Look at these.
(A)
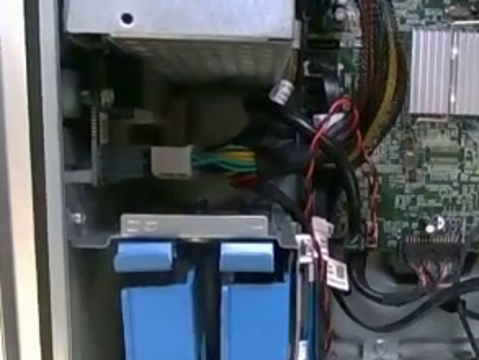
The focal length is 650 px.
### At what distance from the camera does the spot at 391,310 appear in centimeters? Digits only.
34.2

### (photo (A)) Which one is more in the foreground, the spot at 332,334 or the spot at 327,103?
spot at 327,103

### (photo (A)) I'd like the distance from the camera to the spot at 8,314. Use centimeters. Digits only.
36.0

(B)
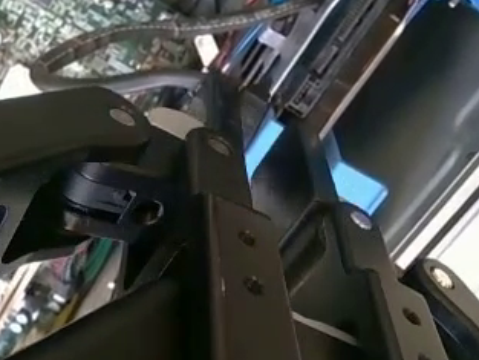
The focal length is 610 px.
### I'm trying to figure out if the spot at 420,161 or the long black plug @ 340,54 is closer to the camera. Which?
long black plug @ 340,54

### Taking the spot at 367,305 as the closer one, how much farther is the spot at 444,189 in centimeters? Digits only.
11.5

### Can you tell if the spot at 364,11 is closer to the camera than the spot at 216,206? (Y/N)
N

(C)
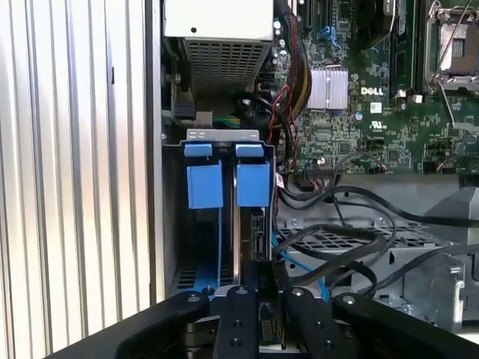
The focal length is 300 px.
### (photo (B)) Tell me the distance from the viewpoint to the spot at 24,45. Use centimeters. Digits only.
33.1

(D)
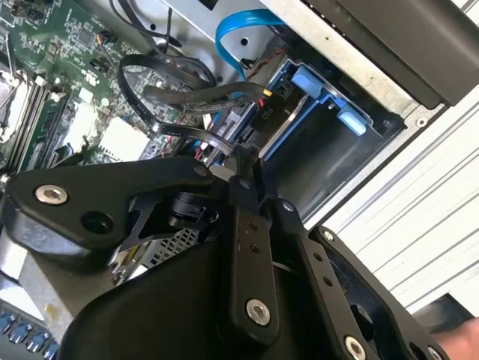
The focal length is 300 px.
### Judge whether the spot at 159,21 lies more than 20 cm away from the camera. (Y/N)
Y

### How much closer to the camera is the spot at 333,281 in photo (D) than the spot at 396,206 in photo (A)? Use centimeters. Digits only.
24.6

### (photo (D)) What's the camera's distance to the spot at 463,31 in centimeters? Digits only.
12.9

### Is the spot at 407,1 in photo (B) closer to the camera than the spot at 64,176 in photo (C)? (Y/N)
Y

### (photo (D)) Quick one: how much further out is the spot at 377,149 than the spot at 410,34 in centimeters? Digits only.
3.2

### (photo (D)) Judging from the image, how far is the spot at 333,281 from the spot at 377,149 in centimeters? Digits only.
10.0

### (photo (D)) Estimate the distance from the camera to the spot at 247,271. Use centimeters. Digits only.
7.5

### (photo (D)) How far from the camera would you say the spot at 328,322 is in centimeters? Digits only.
7.0

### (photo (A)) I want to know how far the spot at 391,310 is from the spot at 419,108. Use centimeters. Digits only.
10.8

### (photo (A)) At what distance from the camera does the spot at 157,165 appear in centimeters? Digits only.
24.8

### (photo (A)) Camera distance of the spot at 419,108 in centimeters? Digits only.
32.4

